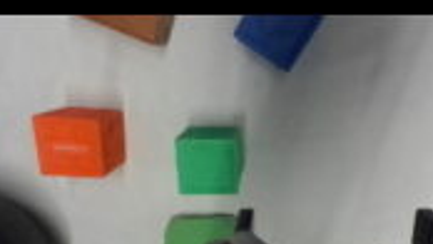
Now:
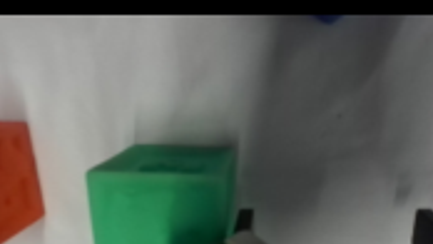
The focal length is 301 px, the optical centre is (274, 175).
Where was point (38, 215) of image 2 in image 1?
[123, 160]
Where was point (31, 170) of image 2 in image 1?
[122, 136]
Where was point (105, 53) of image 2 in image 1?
[165, 79]
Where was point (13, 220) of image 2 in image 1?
[116, 160]
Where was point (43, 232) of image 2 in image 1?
[124, 170]
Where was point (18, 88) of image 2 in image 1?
[120, 94]
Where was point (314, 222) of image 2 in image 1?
[270, 174]
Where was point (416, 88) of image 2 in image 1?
[325, 104]
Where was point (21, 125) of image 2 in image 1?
[120, 112]
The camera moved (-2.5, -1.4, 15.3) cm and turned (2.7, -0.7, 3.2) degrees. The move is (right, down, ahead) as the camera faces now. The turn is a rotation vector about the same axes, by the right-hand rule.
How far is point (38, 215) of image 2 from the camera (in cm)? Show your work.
Match in image 1: (123, 160)
Lens distortion: small
Corrected for the turn = (123, 160) rotated by (-2.7, 0.7, -3.2) degrees = (127, 183)
Parallax in x = 127 − 38 = 89 px
Pixels from centre = 127 − 274 = -147 px
Depth = (focal length × move right − pixels from centre × move ahead) / parallax = (301 × (-2.5) − (-147) × 15.3) / 89 = (-752.5 − (-2249.1)) / 89 = 1496.6 / 89 = 16.8 cm
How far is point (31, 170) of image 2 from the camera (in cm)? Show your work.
Match in image 1: (122, 136)
Lens distortion: small
Corrected for the turn = (122, 136) rotated by (-2.7, 0.7, -3.2) degrees = (126, 159)
Parallax in x = 126 − 31 = 95 px
Pixels from centre = 126 − 274 = -148 px
Depth = (focal length × move right − pixels from centre × move ahead) / parallax = (301 × (-2.5) − (-148) × 15.3) / 95 = (-752.5 − (-2264.4)) / 95 = 1511.9 / 95 = 15.9 cm
